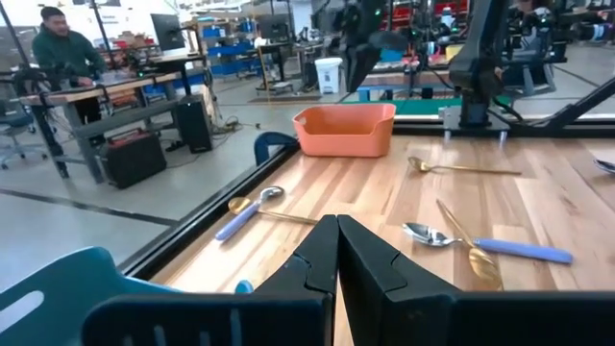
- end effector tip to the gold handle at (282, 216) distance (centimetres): 35.0
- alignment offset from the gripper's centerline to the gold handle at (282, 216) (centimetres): left 5.0; down 15.6
